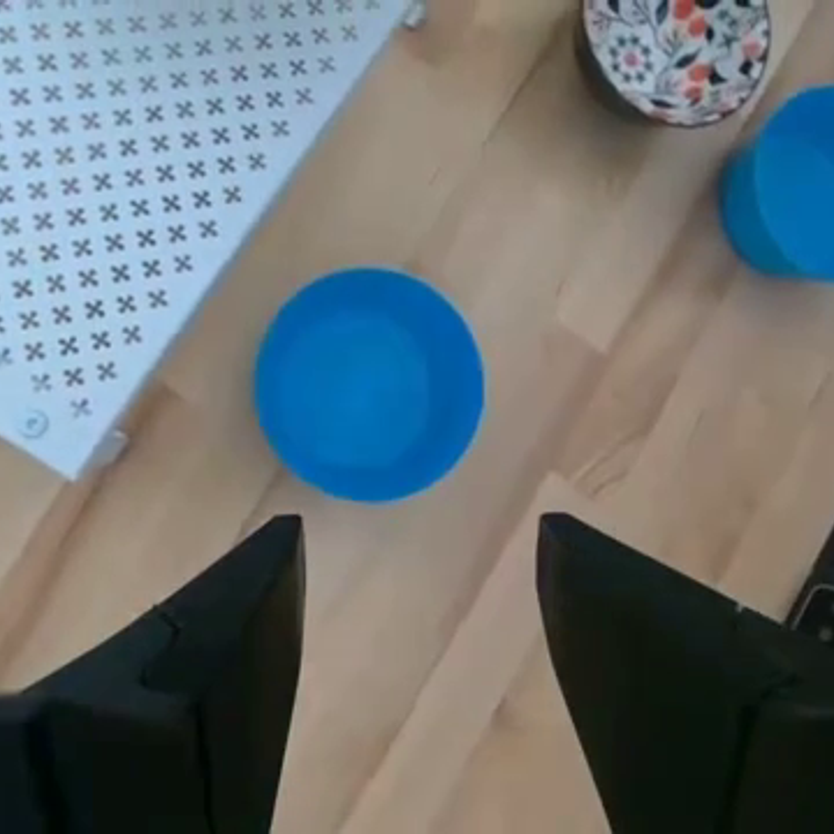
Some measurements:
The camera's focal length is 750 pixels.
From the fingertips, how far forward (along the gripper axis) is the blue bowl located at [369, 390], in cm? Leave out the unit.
31.2
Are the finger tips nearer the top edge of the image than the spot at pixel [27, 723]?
yes
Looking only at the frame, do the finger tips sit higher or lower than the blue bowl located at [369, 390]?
lower
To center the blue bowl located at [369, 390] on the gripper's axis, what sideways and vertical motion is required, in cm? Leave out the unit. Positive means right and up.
[-0.5, -7.2]
